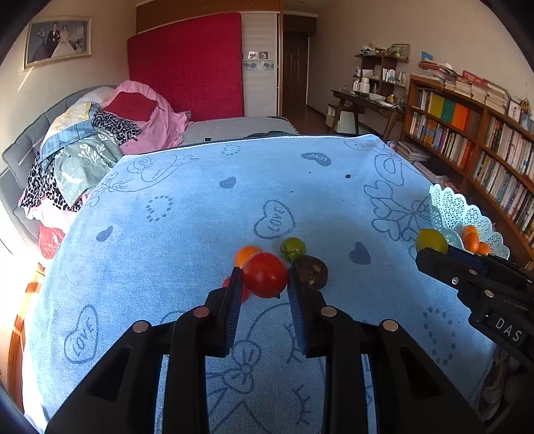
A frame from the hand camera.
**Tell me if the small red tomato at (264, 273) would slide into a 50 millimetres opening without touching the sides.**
Yes

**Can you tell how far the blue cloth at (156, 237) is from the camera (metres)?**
0.256

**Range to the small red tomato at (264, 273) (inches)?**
4.2

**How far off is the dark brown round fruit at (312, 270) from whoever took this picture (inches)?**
7.8

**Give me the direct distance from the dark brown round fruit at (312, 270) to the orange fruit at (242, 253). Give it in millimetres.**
74

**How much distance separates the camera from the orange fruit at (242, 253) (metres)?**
0.209

